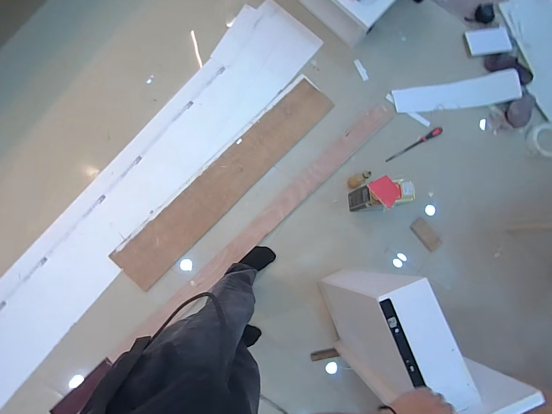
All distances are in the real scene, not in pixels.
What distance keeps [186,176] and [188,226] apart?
0.208 meters

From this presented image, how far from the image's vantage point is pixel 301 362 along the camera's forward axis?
4.060ft

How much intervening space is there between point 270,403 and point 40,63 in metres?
1.683

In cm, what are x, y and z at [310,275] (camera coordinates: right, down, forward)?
(14.3, 28.5, 127.3)

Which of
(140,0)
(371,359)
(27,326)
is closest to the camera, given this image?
(371,359)

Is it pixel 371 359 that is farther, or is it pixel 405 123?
pixel 405 123

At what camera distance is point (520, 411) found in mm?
559

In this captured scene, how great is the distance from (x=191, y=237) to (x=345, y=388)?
85.8 cm

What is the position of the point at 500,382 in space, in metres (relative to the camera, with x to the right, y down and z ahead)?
(0.463, 0.362, 0.627)

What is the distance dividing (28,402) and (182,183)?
3.218ft

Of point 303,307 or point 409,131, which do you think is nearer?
point 303,307

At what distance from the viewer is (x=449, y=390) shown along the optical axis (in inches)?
24.10

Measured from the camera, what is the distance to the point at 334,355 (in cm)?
119.7

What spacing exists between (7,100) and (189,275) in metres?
1.054

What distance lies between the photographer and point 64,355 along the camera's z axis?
1.160m

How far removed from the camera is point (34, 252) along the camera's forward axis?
120.3 cm

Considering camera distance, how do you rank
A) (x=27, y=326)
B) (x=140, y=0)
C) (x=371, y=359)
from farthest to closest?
(x=140, y=0) > (x=27, y=326) > (x=371, y=359)

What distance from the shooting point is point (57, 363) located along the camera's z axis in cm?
115.7

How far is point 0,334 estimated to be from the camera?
1.173 meters

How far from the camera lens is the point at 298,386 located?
121.7cm

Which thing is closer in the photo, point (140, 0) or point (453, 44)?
point (140, 0)

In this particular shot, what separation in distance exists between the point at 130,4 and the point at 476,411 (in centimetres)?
180.6

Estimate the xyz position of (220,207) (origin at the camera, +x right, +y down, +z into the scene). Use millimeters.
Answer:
(-234, 4, 1270)
